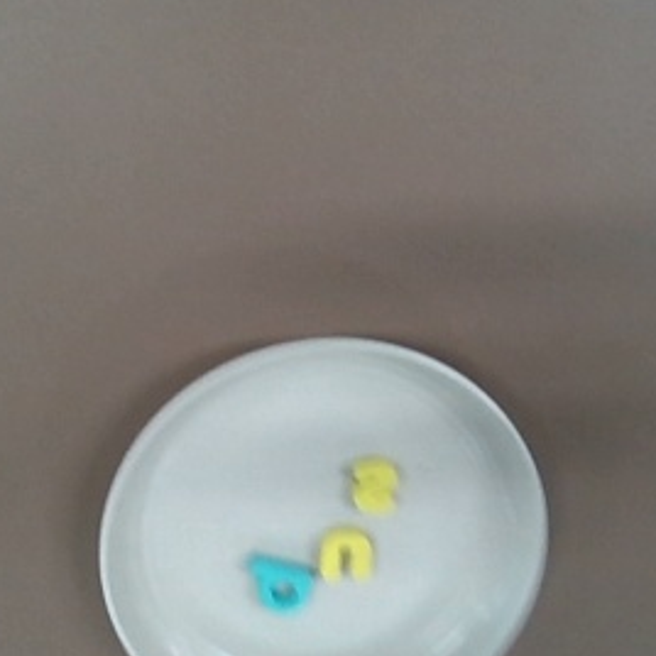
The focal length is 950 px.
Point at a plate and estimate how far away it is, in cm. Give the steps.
Location: (324, 542)
Endpoints: (101, 542), (544, 542)
Size in pixels = 544 - 101 = 443 px
Real size ~ 19.8 cm
Distance = focal length * real size / size in pixels = 950 * 19.8 / 443 = 42.5 cm
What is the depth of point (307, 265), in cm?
40.3
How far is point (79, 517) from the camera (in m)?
0.425
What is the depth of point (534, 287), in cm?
41.8
